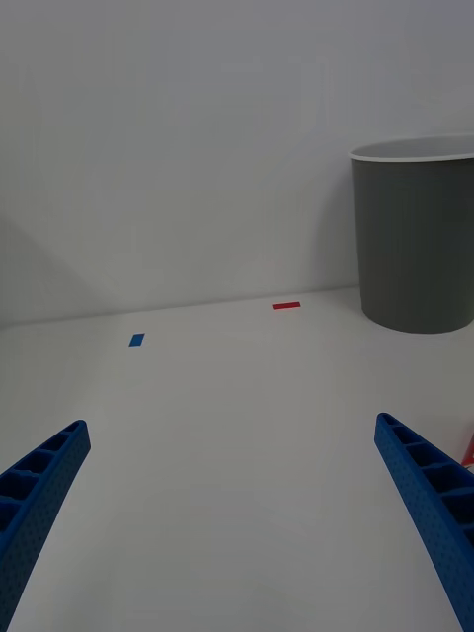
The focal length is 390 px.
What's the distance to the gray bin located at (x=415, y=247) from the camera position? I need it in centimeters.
The z-distance from the camera to the gray bin located at (x=415, y=247) is 46.7 centimeters.
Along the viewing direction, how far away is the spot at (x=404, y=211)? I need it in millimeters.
The camera is separated from the spot at (x=404, y=211) by 451 millimeters.
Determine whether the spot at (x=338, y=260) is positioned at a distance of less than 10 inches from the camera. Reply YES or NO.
NO
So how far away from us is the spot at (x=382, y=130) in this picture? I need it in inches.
Seen from the camera, the spot at (x=382, y=130) lies at a depth of 22.1 inches.
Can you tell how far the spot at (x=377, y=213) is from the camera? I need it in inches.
From where the picture was taken, the spot at (x=377, y=213) is about 18.8 inches away.
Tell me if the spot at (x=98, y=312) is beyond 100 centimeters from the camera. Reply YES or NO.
NO
